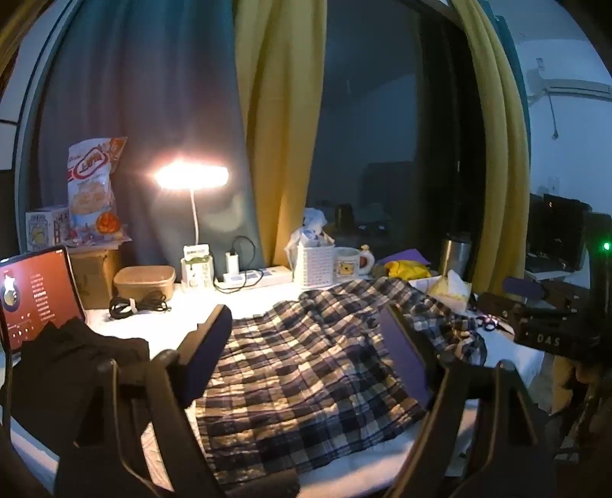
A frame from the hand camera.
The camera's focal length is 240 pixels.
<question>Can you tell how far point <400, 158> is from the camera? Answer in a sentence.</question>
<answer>Point <400, 158> has a depth from the camera of 112.5 cm.</answer>
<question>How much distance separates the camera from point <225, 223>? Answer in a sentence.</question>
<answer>Measured from the camera, point <225, 223> is 59.1 cm away.</answer>
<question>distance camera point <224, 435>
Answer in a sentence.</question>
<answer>Relative to the camera, point <224, 435> sits at a depth of 17.4 cm.</answer>
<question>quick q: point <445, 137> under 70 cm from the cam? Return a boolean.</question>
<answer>False</answer>
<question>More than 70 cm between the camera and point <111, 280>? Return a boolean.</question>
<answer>False</answer>
